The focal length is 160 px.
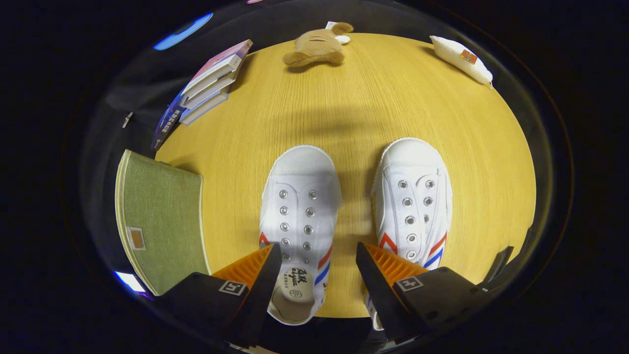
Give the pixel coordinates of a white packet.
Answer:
(462, 58)

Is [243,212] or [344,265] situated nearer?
[344,265]

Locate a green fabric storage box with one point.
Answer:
(159, 216)

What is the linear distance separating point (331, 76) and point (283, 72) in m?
0.124

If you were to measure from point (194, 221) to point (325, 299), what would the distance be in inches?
10.53

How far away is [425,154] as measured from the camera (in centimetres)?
13.5

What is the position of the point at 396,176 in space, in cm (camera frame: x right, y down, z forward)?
(7.1, -0.7, 13.5)

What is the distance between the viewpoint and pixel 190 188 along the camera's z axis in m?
0.226

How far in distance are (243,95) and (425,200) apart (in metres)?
0.390

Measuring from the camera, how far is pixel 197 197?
244 millimetres

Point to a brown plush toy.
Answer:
(318, 46)

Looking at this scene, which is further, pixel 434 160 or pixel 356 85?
pixel 356 85

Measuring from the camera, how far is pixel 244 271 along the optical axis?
0.090 meters

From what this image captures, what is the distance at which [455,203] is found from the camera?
0.483 feet

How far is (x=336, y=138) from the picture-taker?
7.94 inches

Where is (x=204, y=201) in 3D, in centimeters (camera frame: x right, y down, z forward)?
(-21.7, 4.0, 24.8)

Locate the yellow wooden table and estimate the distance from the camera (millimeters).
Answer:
(393, 98), 192 millimeters

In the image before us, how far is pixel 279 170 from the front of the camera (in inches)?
6.73

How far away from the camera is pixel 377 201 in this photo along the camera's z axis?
0.490 ft
